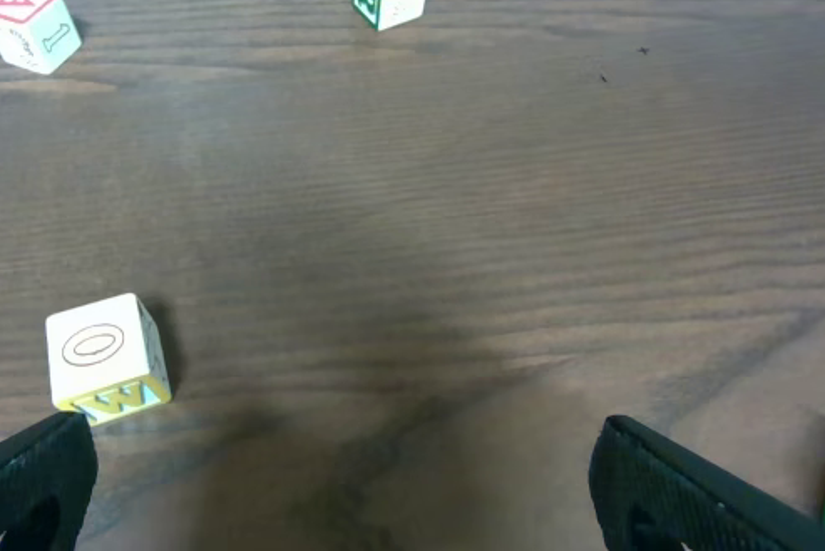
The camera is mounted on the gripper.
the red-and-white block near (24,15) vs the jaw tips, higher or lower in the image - higher
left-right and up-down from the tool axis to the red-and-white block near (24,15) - 6.0in left, 2.3in up
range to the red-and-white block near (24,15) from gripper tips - 10.6in
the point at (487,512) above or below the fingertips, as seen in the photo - below
